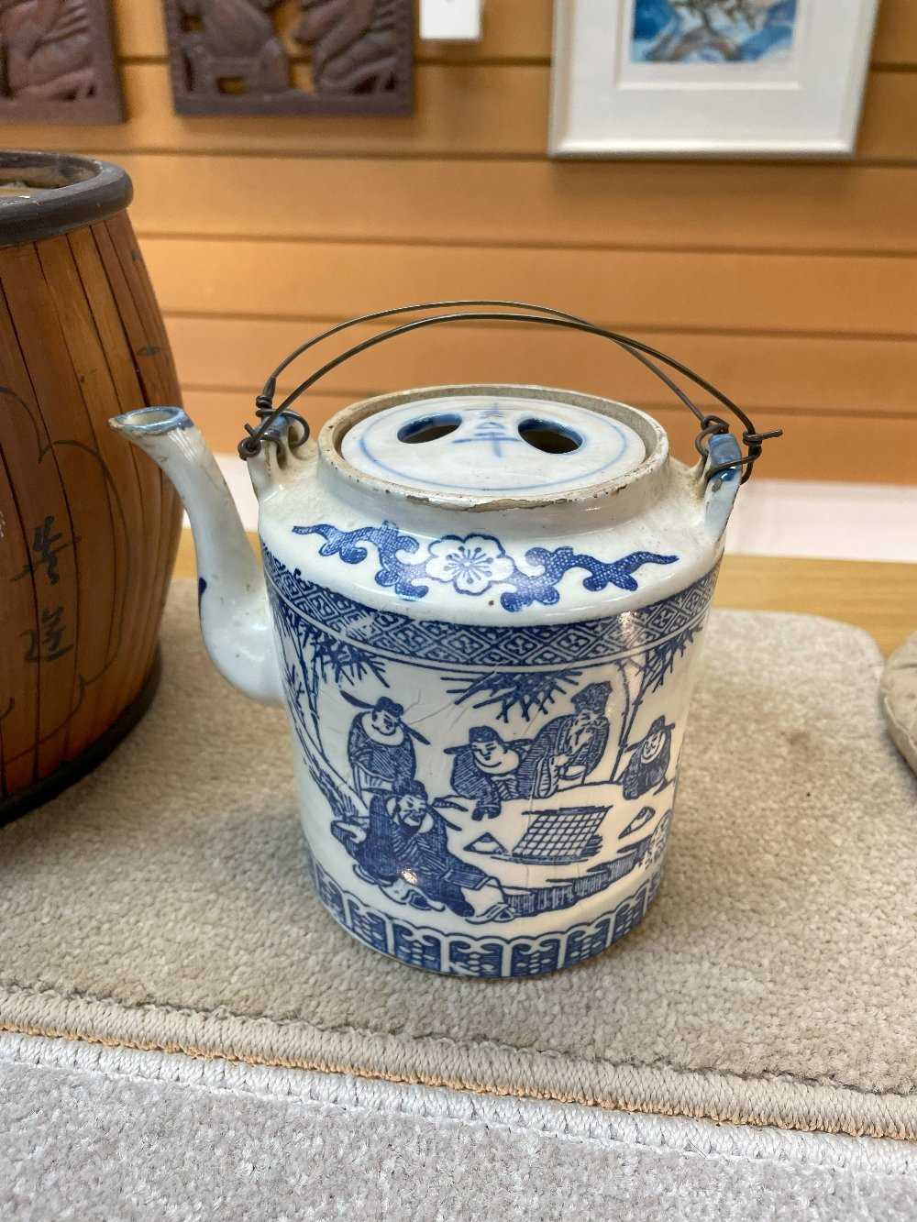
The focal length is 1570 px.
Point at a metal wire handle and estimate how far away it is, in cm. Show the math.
Position in the image: (502, 314)
Edges: (279, 366), (781, 432)
Span in the image = sqrt((781 - 279)**2 + (432 - 366)**2) = 506 px
True span ~ 14.8 cm
Distance = focal length * true span / span in the image = 1570 * 14.8 / 506 = 45.9 cm
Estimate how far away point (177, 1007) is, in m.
0.474
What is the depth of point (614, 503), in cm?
43.0
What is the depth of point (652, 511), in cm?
44.3
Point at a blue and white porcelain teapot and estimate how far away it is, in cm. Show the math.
Position in the image: (469, 644)
Edges: (405, 312), (532, 972)
Span in the image = sqrt((532 - 405)**2 + (972 - 312)**2) = 672 px
True span ~ 19.1 cm
Distance = focal length * true span / span in the image = 1570 * 19.1 / 672 = 44.6 cm
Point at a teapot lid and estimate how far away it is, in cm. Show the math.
Position in the image: (494, 444)
Edges: (343, 441), (646, 446)
Span in the image = sqrt((646 - 343)**2 + (446 - 441)**2) = 303 px
True span ~ 8.8 cm
Distance = focal length * true span / span in the image = 1570 * 8.8 / 303 = 45.6 cm
